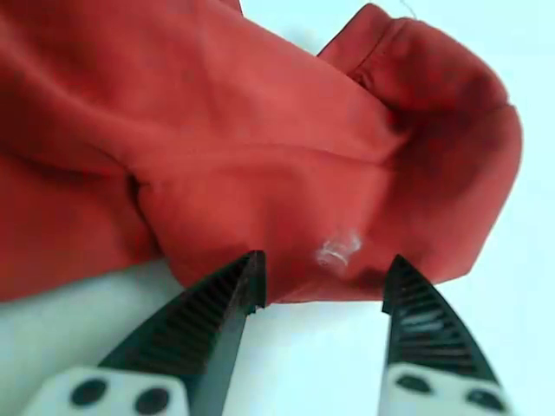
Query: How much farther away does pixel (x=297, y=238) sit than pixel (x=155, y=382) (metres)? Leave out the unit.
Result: 0.067
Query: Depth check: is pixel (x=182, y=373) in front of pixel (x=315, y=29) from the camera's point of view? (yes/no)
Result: Yes
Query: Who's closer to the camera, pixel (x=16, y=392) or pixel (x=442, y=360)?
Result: pixel (x=442, y=360)
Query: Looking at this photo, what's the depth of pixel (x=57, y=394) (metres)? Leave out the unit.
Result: 0.071
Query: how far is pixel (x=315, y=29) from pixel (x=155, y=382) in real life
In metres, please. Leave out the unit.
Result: 0.185
